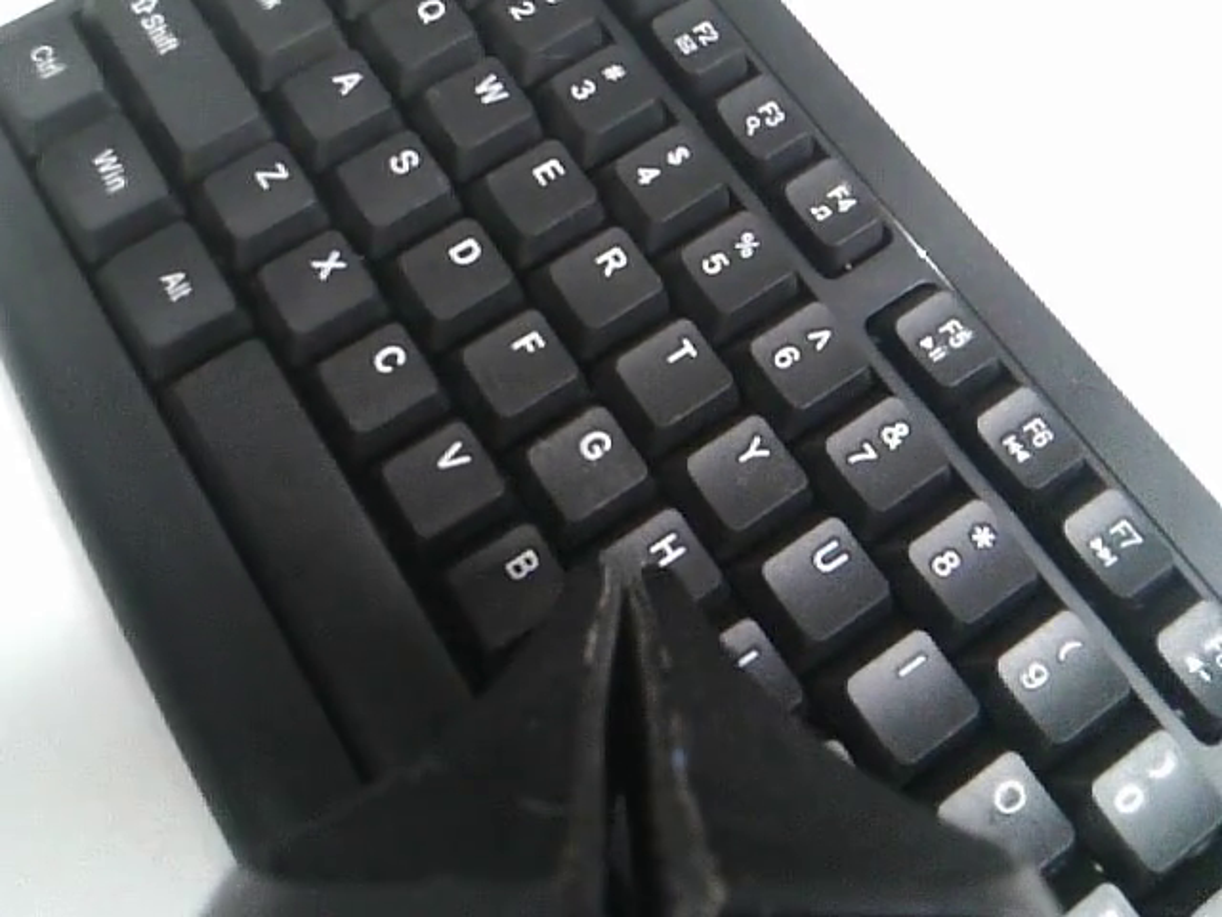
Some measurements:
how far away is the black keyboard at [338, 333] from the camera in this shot ~147 mm
